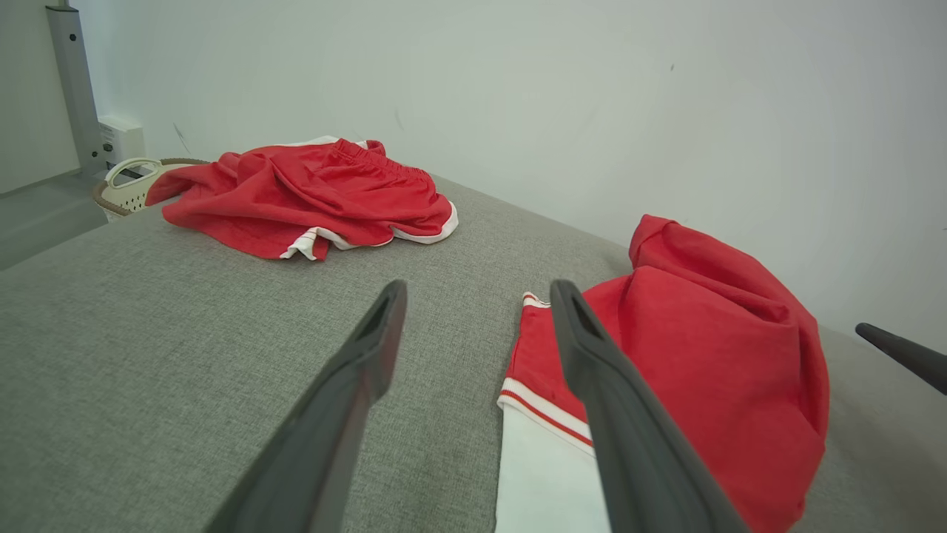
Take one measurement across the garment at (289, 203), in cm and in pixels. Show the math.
True size ≈ 20.9 cm
Edge pixels: (169, 221), (432, 182)
Size in pixels = √((432 - 169)² + (221 - 182)²) = 266 px
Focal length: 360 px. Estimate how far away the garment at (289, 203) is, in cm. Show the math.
Depth = focal length · true size / size in pixels = 360 · 20.9 / 266 = 28.3 cm
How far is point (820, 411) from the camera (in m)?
0.22
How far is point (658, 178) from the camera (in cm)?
58.4
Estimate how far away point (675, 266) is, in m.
0.30
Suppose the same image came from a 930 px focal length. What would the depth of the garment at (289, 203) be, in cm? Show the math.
Depth = focal length · true size / size in pixels = 930 · 20.9 / 266 = 73.1 cm
